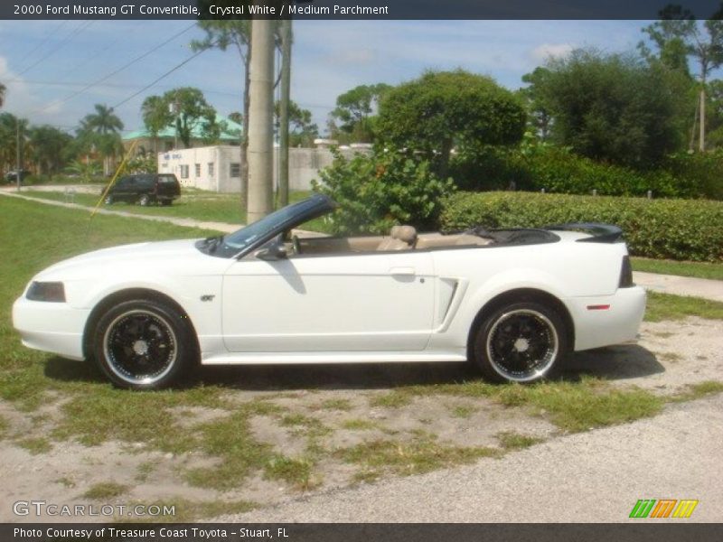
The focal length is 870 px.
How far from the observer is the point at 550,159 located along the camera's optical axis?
2219 centimetres

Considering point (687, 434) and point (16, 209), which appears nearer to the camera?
point (687, 434)

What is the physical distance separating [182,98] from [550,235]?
248 feet

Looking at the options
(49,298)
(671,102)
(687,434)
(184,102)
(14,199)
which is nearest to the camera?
(687,434)

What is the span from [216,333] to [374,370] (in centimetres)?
136

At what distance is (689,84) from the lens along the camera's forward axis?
27.3 m

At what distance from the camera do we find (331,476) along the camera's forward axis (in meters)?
4.50

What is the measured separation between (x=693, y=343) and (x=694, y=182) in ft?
52.6

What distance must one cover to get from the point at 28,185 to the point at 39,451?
7005 centimetres

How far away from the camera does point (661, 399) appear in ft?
19.2

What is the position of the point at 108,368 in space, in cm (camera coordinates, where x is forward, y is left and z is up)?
(593, 173, -66)

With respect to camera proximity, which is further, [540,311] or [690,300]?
[690,300]

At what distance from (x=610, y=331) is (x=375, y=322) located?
1.71m

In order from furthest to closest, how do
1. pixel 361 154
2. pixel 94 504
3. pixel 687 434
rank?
1. pixel 361 154
2. pixel 687 434
3. pixel 94 504

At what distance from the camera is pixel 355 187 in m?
15.0

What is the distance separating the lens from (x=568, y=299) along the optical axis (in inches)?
241

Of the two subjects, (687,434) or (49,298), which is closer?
(687,434)

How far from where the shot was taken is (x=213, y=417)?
17.9 ft

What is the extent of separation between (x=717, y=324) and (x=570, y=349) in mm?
2941

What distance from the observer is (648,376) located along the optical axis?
21.4 ft

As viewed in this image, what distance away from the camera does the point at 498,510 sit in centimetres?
407

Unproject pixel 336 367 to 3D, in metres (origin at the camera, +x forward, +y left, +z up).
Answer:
(6.77, 0.19, -0.75)

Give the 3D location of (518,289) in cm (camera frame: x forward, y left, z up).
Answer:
(605, -109, -13)
